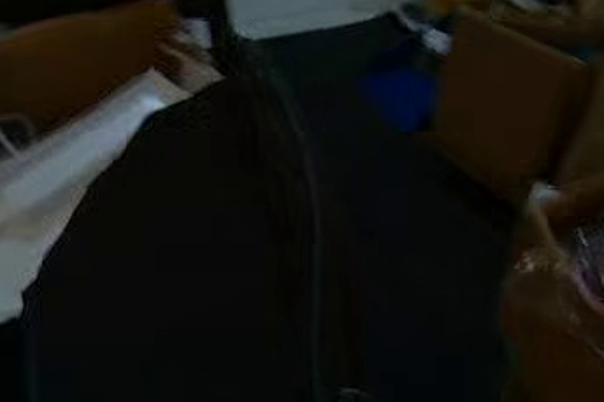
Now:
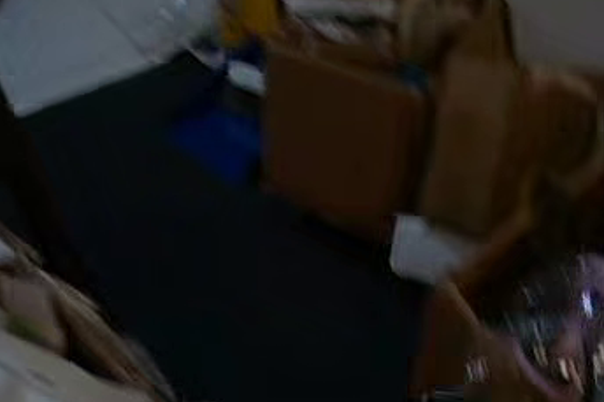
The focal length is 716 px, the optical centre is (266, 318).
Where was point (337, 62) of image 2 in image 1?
[516, 26]
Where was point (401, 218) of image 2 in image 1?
[537, 186]
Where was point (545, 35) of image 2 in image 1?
out of view
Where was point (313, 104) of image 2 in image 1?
[485, 63]
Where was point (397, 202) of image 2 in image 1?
[537, 168]
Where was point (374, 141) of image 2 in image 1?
[530, 105]
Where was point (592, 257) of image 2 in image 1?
out of view
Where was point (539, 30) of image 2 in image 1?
out of view
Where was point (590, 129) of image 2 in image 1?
out of view
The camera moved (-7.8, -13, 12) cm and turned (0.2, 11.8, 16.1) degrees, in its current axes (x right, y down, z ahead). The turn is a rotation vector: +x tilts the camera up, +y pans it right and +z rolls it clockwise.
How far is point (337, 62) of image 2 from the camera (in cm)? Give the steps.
In image 1: (516, 26)
Lens distortion: small
Without the rotation = (516, 26) rotated by (-0.2, -11.8, -16.1) degrees = (276, 4)
Disparity in x = 276 - 337 = -61 px
Pixels from centre = 276 - 266 = 10 px
Depth = (focal length · move right - pixels from centre · move ahead) / disparity = (716 · (-7.8) - 10 · 12) / (-61) = (-5584.8 - 120) / (-61) = -5704.8 / (-61) = 93.5 cm
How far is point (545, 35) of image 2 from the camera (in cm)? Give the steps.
In image 1: out of view, so can't triangulate
Depth ≈ 94.8 cm
